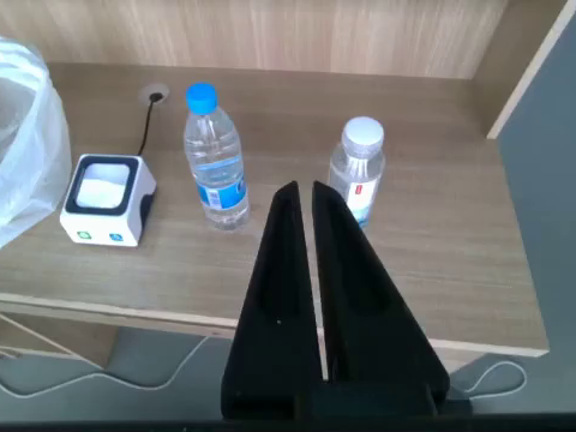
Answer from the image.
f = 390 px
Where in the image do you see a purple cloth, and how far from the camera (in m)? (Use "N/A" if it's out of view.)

N/A

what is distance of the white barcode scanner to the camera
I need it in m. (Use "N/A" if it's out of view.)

0.522

